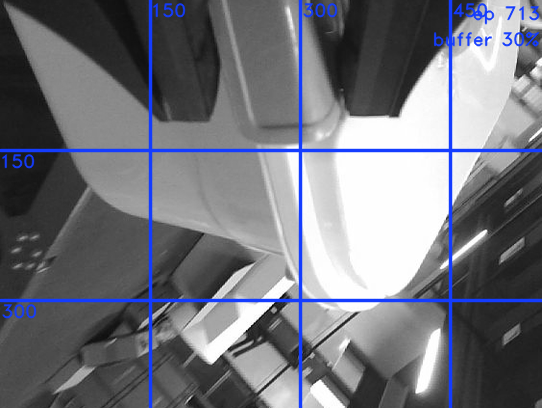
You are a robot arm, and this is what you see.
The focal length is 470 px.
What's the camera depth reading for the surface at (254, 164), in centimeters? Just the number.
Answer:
16.4
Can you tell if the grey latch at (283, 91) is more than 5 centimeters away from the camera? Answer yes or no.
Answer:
yes
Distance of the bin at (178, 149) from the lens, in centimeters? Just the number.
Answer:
20.4
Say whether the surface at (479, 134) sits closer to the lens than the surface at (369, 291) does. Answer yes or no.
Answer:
no
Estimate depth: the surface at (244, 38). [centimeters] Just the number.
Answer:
10.0
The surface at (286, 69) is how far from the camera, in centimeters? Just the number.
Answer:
10.0
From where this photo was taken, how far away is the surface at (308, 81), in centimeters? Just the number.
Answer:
10.2
